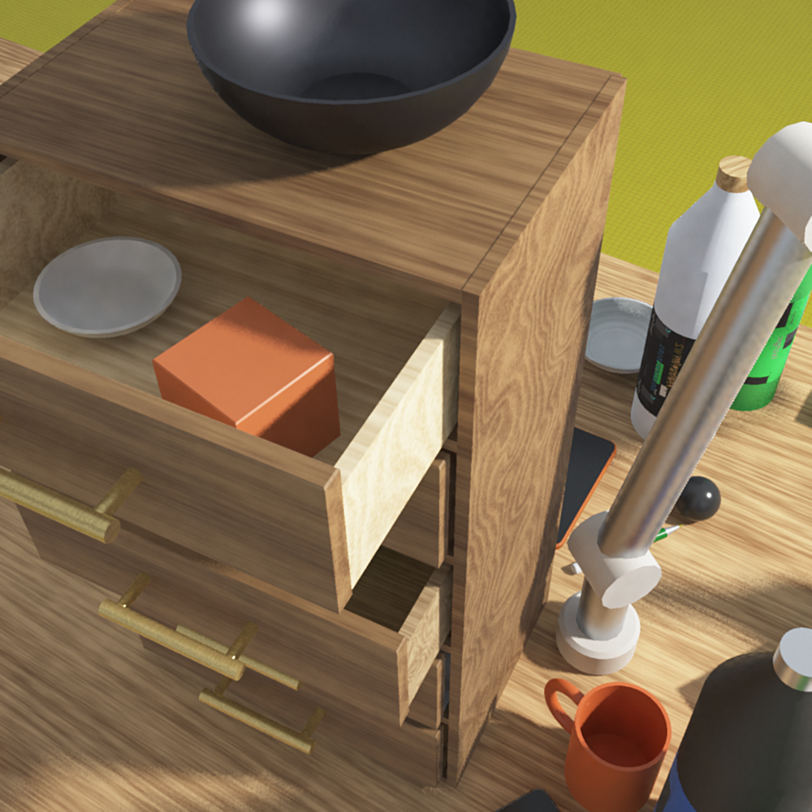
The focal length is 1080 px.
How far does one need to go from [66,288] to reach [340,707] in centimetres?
38.8

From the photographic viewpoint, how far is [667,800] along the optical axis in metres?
0.73

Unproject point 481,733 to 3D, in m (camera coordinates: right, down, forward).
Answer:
(0.062, 0.267, 0.881)

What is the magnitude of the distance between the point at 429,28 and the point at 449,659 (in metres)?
0.41

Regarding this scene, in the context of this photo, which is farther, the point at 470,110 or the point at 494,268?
the point at 470,110

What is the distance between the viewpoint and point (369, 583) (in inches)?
28.73

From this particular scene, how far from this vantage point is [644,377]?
105.2 centimetres

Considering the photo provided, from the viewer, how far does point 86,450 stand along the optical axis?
483 mm

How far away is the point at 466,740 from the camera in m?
0.82

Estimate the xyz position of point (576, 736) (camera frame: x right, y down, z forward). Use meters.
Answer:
(0.126, 0.244, 0.798)

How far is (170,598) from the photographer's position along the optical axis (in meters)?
0.69

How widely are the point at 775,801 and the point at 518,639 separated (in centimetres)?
29.4

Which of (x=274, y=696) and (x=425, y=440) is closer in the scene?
(x=425, y=440)

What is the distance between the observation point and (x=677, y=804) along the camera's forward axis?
0.71 metres

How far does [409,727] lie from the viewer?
30.96 inches

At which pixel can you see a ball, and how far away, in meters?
(699, 499), 0.996 meters

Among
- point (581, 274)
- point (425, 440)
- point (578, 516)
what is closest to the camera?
point (425, 440)

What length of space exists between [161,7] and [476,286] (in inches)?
12.13
